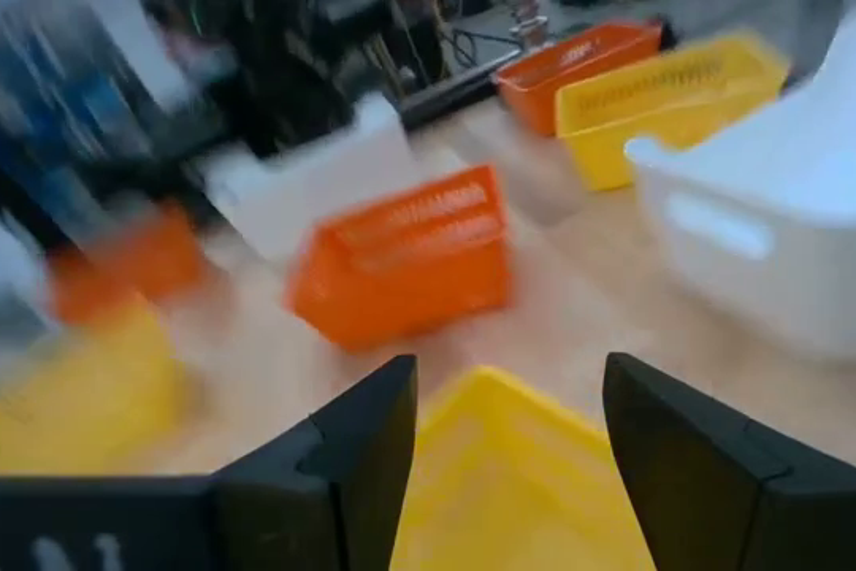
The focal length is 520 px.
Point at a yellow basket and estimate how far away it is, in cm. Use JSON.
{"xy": [685, 86], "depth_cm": 46.1}
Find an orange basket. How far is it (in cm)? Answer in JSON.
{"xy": [403, 268], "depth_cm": 31.3}
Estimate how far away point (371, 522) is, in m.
0.073
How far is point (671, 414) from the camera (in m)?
0.077
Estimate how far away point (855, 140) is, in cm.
31.1
